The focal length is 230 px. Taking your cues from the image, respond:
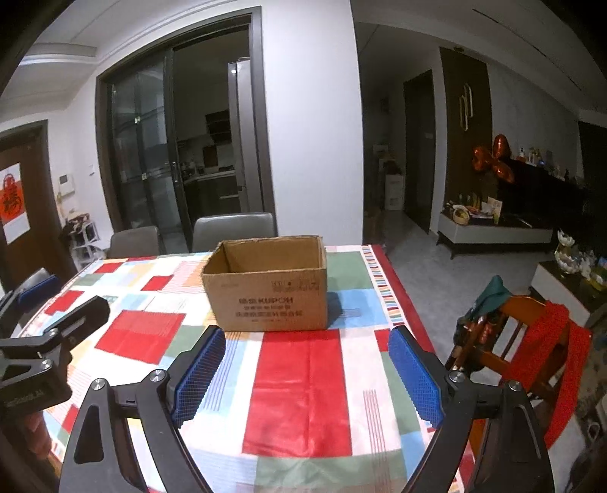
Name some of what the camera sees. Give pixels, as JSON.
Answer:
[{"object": "wooden chair", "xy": [505, 341]}]

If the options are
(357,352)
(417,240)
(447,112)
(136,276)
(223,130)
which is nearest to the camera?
(357,352)

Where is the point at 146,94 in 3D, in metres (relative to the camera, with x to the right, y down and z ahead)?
(-1.275, -1.325, 1.163)

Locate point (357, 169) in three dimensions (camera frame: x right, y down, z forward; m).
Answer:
(0.324, -0.593, 1.413)

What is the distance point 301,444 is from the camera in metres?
0.261

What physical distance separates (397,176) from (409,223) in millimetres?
782

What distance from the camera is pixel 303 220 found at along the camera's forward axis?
1.590 m

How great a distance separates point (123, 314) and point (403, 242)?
8.573 feet

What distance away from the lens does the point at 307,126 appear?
1284 mm

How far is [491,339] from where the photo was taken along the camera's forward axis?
0.449 m

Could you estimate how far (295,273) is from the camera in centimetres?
39.8

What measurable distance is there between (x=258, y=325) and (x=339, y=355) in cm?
17.4

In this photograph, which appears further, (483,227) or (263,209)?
(483,227)

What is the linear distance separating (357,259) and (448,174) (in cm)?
212.0

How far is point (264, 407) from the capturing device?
320 mm

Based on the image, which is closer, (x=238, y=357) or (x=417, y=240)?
(x=238, y=357)

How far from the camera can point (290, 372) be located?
0.382 m

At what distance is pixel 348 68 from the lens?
107.9cm
